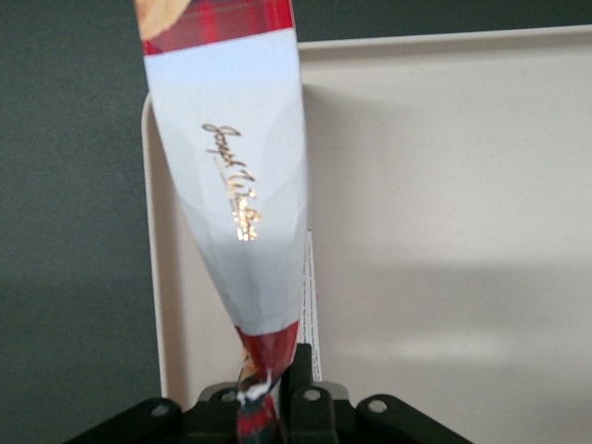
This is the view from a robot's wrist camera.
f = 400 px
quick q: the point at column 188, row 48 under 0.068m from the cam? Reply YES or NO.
NO.
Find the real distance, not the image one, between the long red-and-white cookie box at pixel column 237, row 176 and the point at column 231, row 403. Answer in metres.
About 0.065m.
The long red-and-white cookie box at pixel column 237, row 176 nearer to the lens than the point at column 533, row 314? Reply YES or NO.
YES.
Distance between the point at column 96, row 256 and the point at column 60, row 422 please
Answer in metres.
About 0.083m.
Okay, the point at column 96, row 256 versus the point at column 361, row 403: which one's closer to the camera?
The point at column 361, row 403.
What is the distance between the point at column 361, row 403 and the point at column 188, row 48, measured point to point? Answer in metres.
About 0.101m.
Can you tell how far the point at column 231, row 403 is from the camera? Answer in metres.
About 0.111m.
